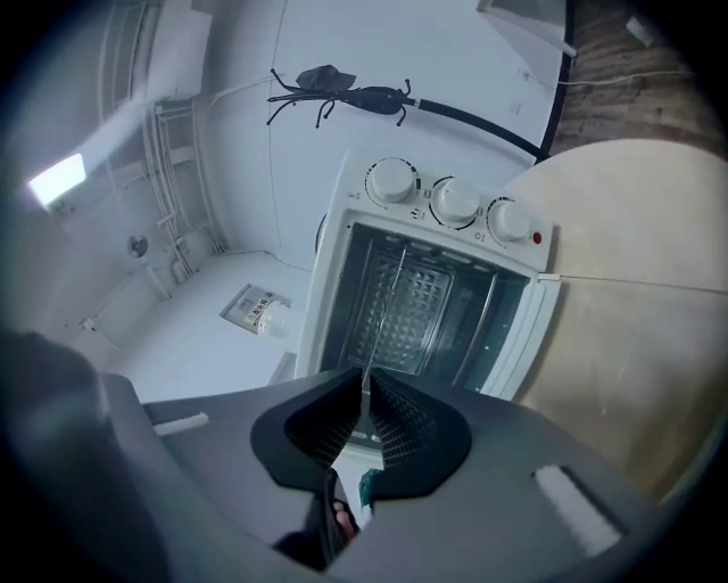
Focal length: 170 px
> Estimate how far from the lens the oven at [433, 297] is. Report lengths in m. Format: JSON
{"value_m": 0.401}
